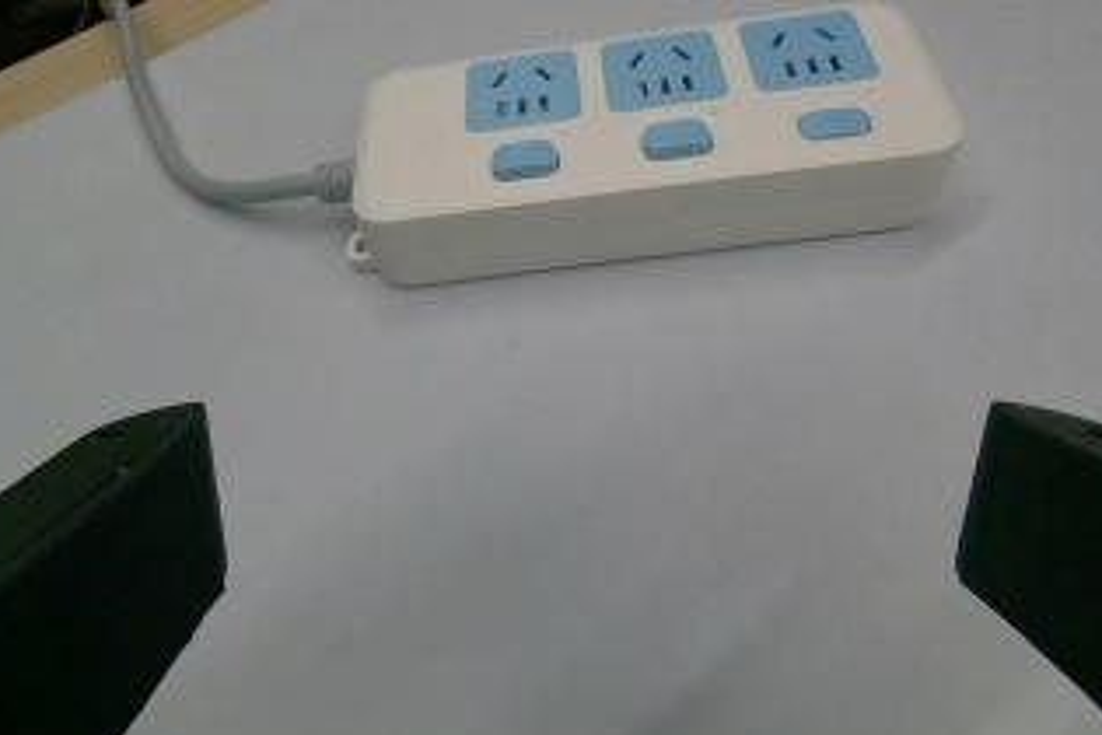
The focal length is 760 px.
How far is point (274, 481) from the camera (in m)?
0.202
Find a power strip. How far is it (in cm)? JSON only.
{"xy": [743, 131], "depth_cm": 20.8}
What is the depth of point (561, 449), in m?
0.196
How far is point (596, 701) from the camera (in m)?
0.162
